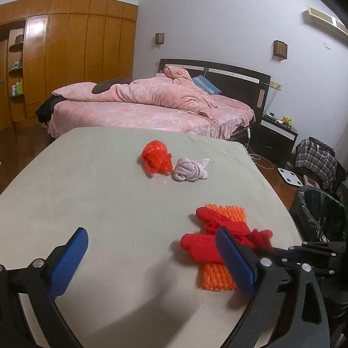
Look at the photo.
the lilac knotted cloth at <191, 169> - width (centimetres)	4
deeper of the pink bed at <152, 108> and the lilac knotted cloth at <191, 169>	pink bed
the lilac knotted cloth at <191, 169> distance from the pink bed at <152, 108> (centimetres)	83
